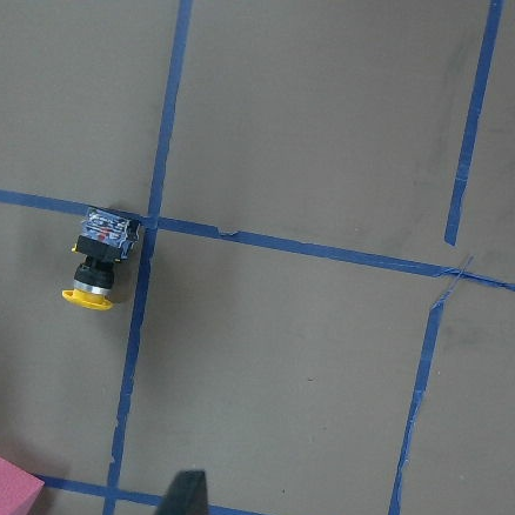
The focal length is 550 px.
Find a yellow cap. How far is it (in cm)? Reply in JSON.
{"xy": [89, 300], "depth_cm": 42.5}
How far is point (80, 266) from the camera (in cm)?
42.5
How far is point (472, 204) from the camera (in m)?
0.443
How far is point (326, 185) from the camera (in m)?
0.443
